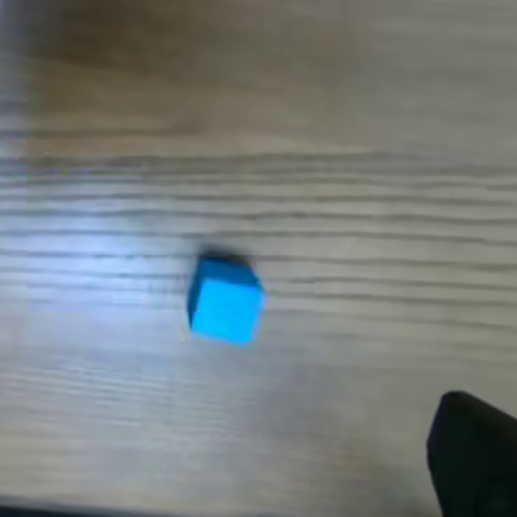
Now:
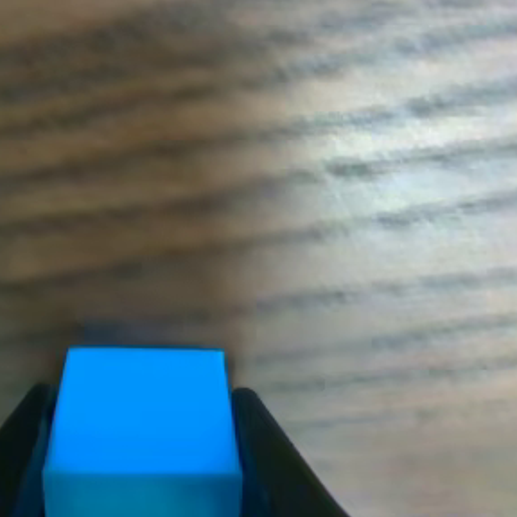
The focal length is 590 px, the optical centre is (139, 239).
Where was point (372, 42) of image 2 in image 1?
[311, 175]
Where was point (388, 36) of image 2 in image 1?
[315, 174]
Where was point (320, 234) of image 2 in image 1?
[287, 234]
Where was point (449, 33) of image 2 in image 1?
[333, 177]
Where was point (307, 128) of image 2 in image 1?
[288, 197]
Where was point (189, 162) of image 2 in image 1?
[249, 201]
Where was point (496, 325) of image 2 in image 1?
[342, 280]
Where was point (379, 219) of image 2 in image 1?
[306, 232]
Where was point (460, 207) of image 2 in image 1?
[333, 233]
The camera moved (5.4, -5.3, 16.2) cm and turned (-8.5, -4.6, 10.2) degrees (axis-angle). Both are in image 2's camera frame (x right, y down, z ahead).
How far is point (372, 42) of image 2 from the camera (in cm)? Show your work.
In image 1: (311, 175)
Lens distortion: small
Without the rotation = (311, 175) rotated by (8.5, 4.6, -10.2) degrees = (347, 46)
Disparity in x = 347 - 372 = -25 px
Pixels from centre = 347 - 139 = 208 px
Depth = (focal length * move right - pixels from centre * move ahead) / disparity = (590 * 5.4 - 208 * 16.2) / (-25) = (3186 - 3369.6) / (-25) = -183.6 / (-25) = 7.3 cm
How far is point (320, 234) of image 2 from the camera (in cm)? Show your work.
In image 1: (287, 234)
Lens distortion: small
Without the rotation = (287, 234) rotated by (8.5, 4.6, -10.2) degrees = (330, 113)
Disparity in y = 113 - 234 = -121 px
Pixels from centre = 113 - 239 = -126 px
Depth = (focal length * move down - pixels from centre * move ahead) / disparity = (590 * (-5.3) - (-126) * 16.2) / (-121) = (-3127 - (-2041.2)) / (-121) = -1085.8 / (-121) = 9.0 cm
